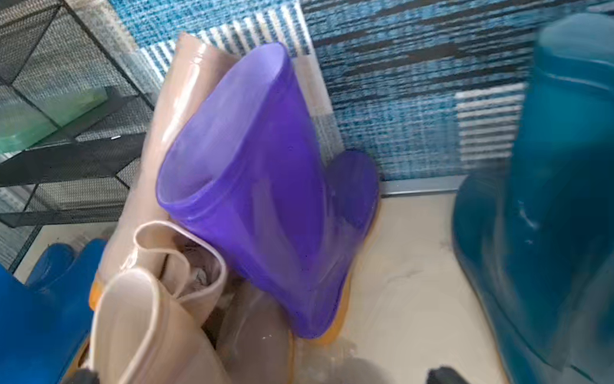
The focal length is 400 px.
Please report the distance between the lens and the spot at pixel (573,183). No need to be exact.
25 cm
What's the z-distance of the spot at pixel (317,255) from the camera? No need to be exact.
39 cm
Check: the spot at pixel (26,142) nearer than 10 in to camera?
no
